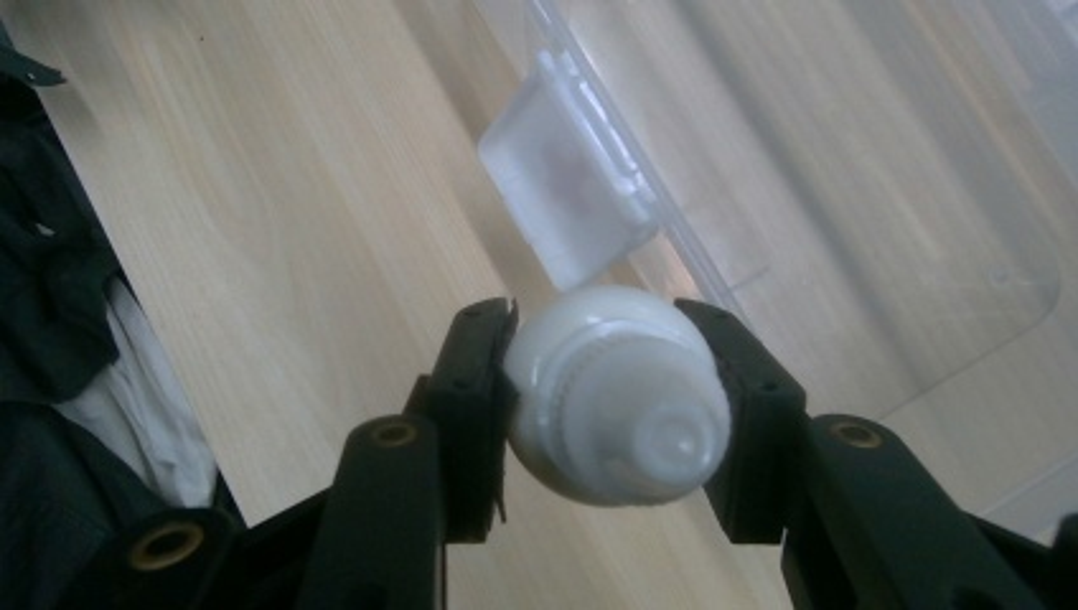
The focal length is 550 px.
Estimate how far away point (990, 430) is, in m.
0.256
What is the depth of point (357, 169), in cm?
26.7
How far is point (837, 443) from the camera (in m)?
0.067
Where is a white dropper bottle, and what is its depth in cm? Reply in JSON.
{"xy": [619, 425], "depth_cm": 6.9}
